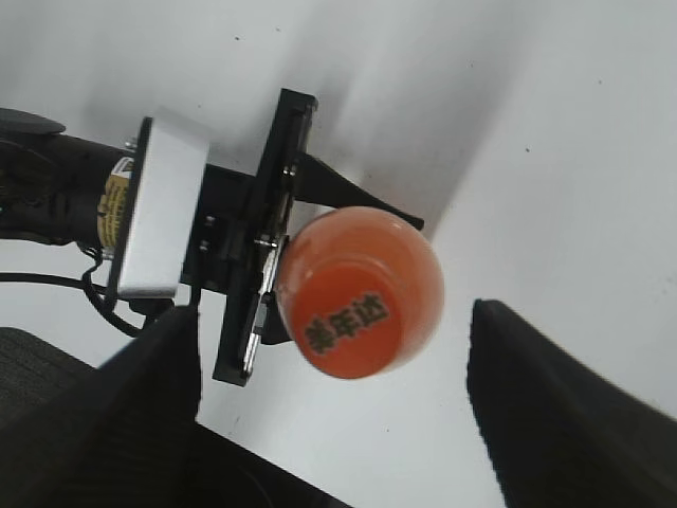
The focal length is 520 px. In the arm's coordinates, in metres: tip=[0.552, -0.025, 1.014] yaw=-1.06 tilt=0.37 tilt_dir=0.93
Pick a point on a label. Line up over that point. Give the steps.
Label: at (111, 203)
Where the gripper would land: (341, 332)
Offset right in the image ~ -0.132 m
Offset up in the image ~ 0.028 m
Image right, in the arm's axes = (cos(yaw), sin(yaw)) = (cos(-1.06), sin(-1.06)) = (0.489, -0.872)
Image up, in the arm's axes = (-sin(yaw), cos(yaw)) = (0.872, 0.489)
Move = offset right * image right + offset up * image up = -0.132 * (0.489, -0.872) + 0.028 * (0.872, 0.489) = (-0.040, 0.129) m
Goal = tip + move = (0.552, -0.025) + (-0.040, 0.129) = (0.512, 0.104) m
Distance to move = sqrt((-0.040)**2 + 0.129**2) = 0.135 m
Lined up before moving (within 0.02 m)? 0.135 >= 0.02, so no
